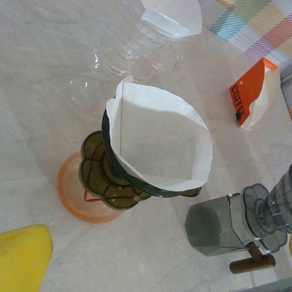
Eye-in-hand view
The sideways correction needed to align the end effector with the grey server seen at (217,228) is 7 centimeters right.
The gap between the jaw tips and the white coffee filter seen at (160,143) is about 16 centimeters.
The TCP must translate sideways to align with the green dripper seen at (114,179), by 6 centimeters left.
